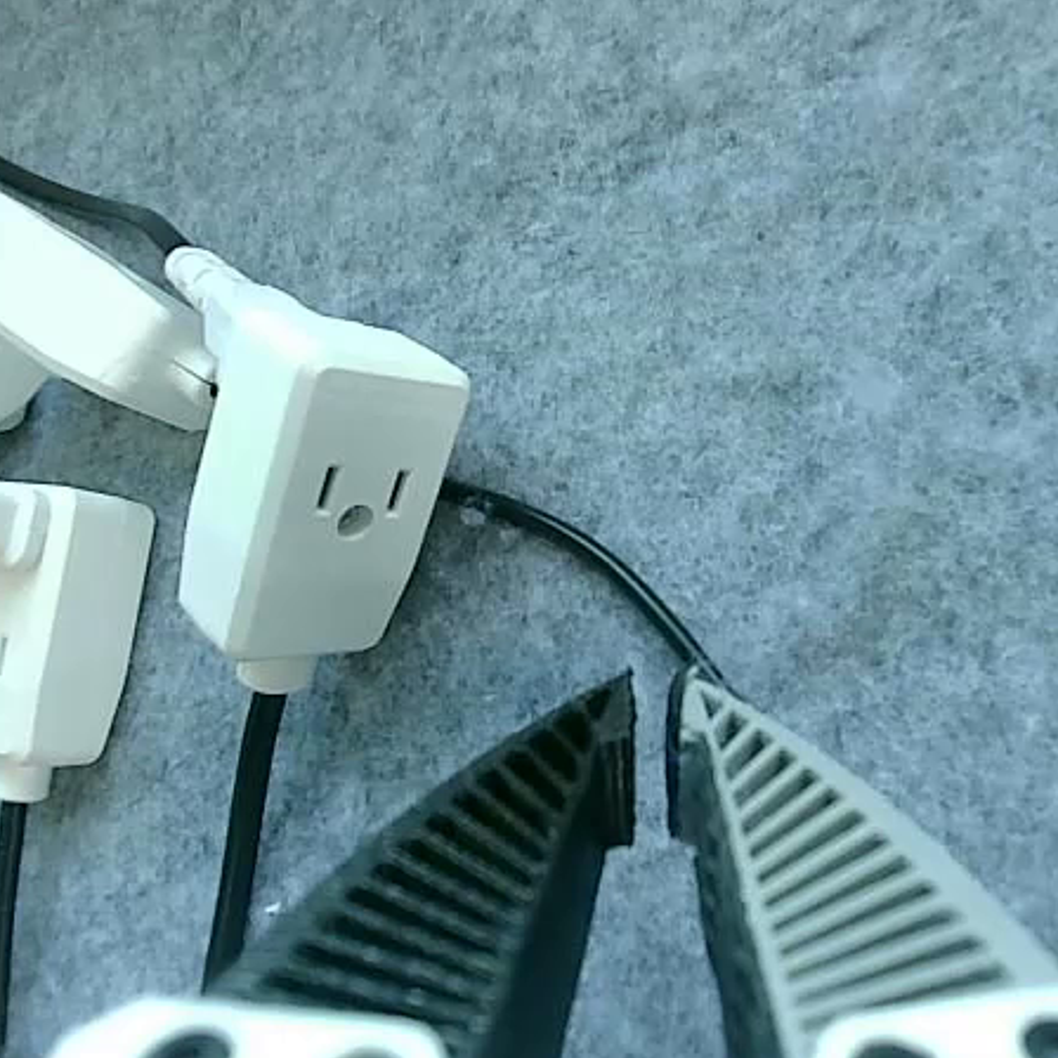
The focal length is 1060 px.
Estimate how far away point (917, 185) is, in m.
0.152
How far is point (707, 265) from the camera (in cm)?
16.2
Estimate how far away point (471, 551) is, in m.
0.169
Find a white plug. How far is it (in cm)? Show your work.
Position in the image: (36, 610)
Edge pixels: (30, 802), (42, 485)
Apparent size = sqrt((42 - 30)^2 + (802 - 485)^2) = 317 px
Real size ≈ 5.4 cm
Depth = focal length * real size / apparent size = 1060 * 5.4 / 317 = 18.1 cm
